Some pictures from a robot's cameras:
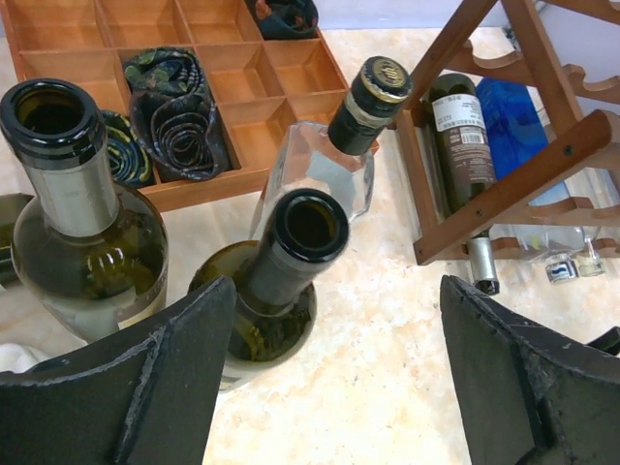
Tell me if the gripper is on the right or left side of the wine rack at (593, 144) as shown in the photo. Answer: Left
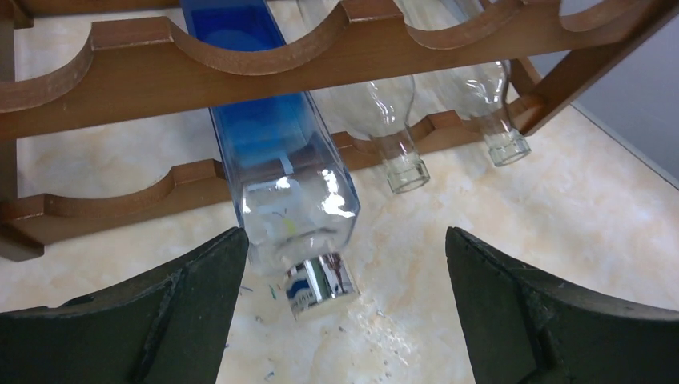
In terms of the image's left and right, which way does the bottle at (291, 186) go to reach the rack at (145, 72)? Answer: Left
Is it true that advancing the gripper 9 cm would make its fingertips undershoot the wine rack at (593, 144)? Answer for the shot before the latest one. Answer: Yes
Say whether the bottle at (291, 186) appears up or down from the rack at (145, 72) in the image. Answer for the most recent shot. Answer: Down
